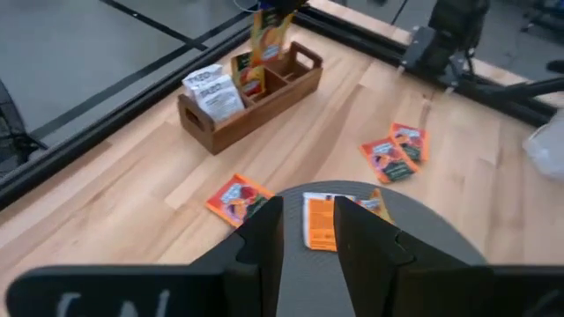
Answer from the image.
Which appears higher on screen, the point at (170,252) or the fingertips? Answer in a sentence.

The fingertips are higher in the photo.

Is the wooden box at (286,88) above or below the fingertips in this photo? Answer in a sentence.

In the photo, the wooden box at (286,88) is above the fingertips.

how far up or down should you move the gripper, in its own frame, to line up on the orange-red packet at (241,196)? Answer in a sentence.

Shift 11.4cm down.

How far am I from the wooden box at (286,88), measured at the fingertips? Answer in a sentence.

It measures 36.6cm.

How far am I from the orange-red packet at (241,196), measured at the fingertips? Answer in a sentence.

It measures 26.9cm.

